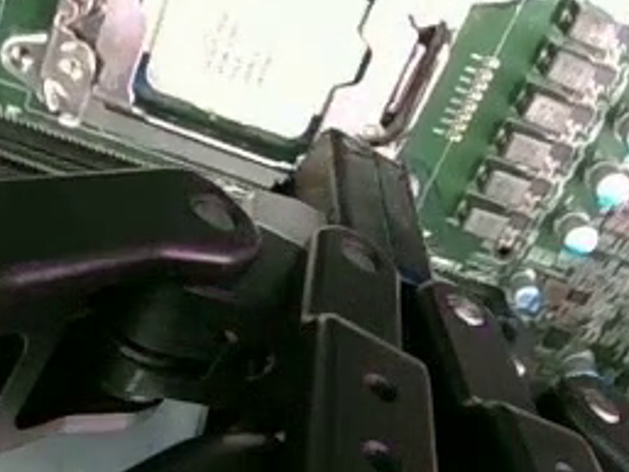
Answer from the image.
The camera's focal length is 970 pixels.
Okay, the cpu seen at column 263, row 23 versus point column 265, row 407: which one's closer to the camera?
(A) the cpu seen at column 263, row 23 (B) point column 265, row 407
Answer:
(B)
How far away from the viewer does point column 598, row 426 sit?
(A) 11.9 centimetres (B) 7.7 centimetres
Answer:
(A)
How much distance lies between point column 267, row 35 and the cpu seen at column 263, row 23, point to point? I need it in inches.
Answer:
0.1 inches.
